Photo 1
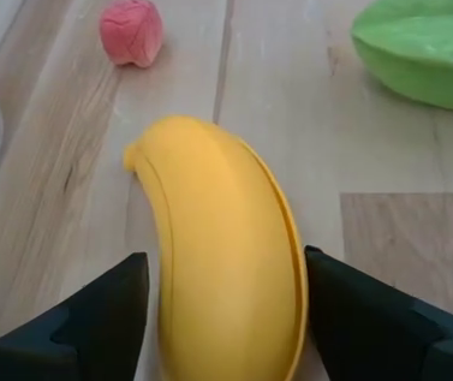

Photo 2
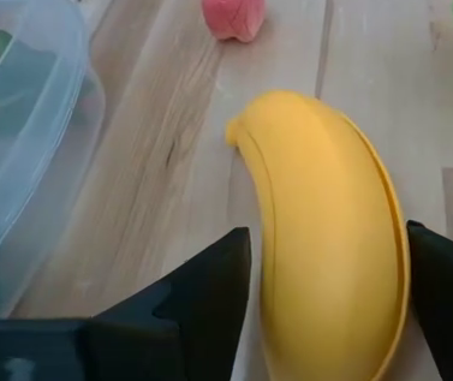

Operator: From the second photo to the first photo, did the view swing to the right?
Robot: yes
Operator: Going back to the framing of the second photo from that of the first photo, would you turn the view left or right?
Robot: left
